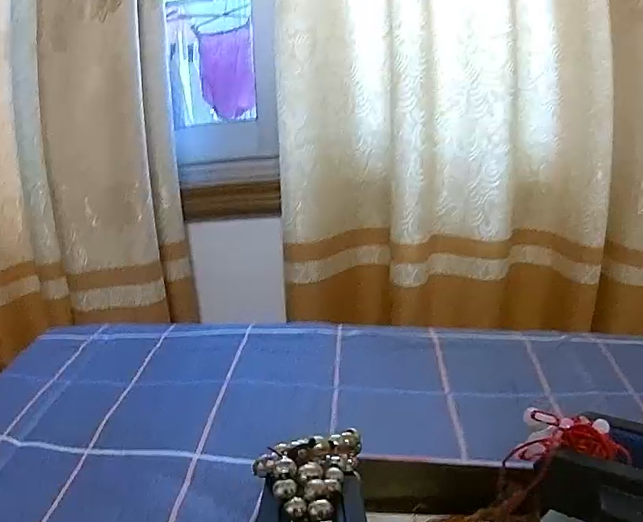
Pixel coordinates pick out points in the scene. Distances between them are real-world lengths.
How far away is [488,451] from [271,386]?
17.4cm

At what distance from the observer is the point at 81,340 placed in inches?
18.42

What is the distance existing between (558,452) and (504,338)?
1.156 feet

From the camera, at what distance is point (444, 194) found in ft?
2.40

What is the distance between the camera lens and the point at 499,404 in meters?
0.34

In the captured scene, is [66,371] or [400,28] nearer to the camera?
[66,371]

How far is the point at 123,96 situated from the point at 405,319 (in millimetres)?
554

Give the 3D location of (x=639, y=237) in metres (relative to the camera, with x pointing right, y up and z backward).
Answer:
(0.566, 0.074, -0.732)

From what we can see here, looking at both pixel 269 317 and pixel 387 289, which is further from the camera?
pixel 269 317

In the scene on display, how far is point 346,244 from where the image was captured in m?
0.80

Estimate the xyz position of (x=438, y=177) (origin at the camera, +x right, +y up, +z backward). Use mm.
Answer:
(177, 132, -719)

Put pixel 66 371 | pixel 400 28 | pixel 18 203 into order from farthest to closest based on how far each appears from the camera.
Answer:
1. pixel 18 203
2. pixel 400 28
3. pixel 66 371

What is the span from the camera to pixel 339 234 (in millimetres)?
784

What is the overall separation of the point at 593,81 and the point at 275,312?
2.290 feet

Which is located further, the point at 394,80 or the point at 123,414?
the point at 394,80

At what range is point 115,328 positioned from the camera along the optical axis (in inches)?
19.45

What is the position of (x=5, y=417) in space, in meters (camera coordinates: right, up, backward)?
(-0.269, -0.119, -0.330)

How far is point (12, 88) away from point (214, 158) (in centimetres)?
40.3

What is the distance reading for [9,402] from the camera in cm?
35.2

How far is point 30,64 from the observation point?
0.62 metres

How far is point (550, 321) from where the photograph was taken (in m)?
0.82

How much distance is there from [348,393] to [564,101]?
649 millimetres

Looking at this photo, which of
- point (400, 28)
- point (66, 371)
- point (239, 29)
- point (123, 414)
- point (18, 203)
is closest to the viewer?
point (123, 414)
